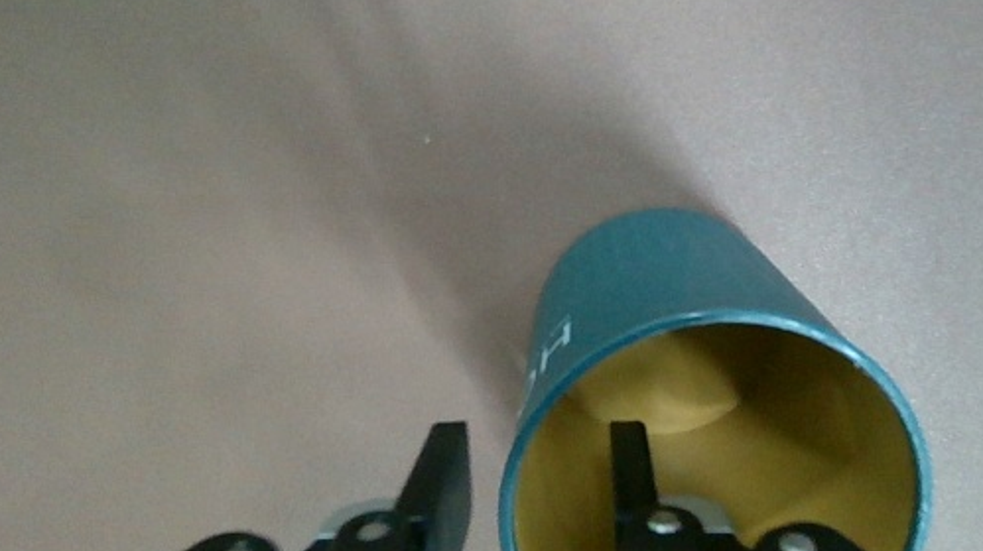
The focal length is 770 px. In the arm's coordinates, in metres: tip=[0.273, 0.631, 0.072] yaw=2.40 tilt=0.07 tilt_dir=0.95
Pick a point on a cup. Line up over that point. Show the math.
Cup: pixel (672, 296)
Where the gripper would land: (539, 459)
Gap right in the image ≈ 0.029 m
Gap up in the image ≈ 0.038 m
Image right, in the arm's axes = (cos(yaw), sin(yaw)) = (cos(2.40), sin(2.40)) = (-0.737, 0.675)
Image up, in the arm's axes = (-sin(yaw), cos(yaw)) = (-0.675, -0.737)
Move = gap right × image right + gap up × image up = 0.029 × (-0.737, 0.675) + 0.038 × (-0.675, -0.737) = (-0.047, -0.008) m
Goal = tip + move = (0.273, 0.631) + (-0.047, -0.008) = (0.226, 0.623) m
Length of the move = √((-0.047)² + (-0.008)²) = 0.048 m
Lined up before moving (within 0.02 m)? 0.048 ≥ 0.02, so no
